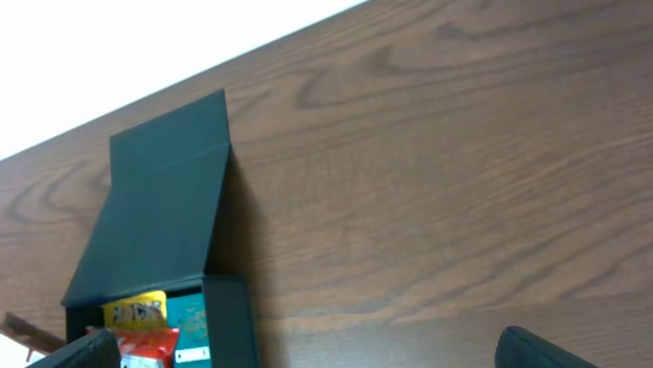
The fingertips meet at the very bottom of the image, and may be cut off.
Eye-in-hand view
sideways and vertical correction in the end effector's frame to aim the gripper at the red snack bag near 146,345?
The gripper should go 16.5 centimeters left and 22.2 centimeters down.
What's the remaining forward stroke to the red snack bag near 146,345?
Close to 24.1 centimeters.
